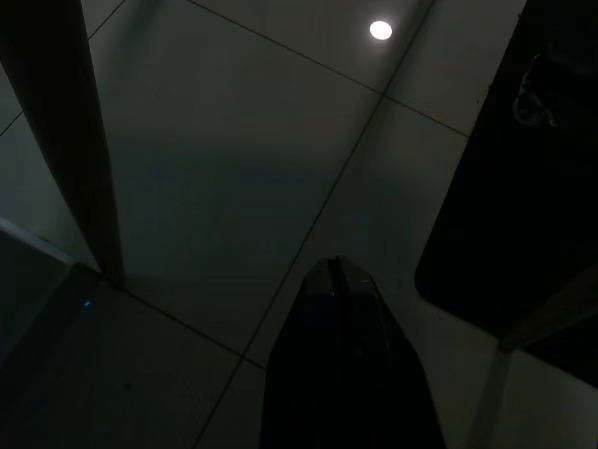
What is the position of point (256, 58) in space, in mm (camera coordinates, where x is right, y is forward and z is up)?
(-94, 899, 371)

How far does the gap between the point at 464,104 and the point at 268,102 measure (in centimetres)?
44.1

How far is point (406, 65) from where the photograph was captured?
0.926 meters

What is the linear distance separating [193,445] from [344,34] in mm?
894

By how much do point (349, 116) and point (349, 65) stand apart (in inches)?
5.29

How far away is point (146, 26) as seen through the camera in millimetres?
902

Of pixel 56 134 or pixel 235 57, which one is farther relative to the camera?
pixel 235 57

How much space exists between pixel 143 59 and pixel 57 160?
65.4cm

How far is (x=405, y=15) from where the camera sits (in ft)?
3.197

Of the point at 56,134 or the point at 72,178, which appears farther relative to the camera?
the point at 72,178

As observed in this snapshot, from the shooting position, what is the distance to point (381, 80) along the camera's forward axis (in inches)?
35.73

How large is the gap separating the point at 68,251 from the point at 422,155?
713mm

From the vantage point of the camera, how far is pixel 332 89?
2.923 feet

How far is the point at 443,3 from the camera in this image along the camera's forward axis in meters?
0.999

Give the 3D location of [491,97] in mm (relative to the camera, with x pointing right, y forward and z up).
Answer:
(441, 910, 291)

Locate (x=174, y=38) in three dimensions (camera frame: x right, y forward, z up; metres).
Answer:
(-0.276, 0.897, 0.414)

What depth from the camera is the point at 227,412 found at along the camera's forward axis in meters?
0.663

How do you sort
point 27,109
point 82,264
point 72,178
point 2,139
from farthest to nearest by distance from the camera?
point 2,139
point 82,264
point 72,178
point 27,109

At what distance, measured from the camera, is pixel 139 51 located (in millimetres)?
879

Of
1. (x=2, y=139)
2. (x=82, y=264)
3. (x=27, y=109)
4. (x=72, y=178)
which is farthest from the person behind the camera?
(x=2, y=139)

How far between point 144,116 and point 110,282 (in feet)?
1.136

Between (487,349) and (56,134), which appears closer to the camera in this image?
(56,134)

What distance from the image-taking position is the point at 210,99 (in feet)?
2.811
